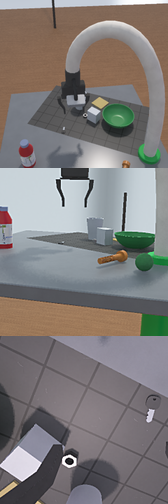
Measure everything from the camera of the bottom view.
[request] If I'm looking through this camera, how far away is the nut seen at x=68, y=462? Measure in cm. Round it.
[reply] Close to 32 cm.
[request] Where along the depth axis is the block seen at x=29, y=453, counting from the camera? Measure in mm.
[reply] I'd estimate 253 mm.
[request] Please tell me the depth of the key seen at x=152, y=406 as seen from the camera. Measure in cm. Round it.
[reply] Somewhere near 27 cm.
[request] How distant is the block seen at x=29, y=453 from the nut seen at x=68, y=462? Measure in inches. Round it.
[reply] Roughly 3 in.
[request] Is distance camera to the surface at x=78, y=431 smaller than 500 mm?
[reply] yes
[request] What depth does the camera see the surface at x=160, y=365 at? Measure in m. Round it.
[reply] 0.25 m or so.
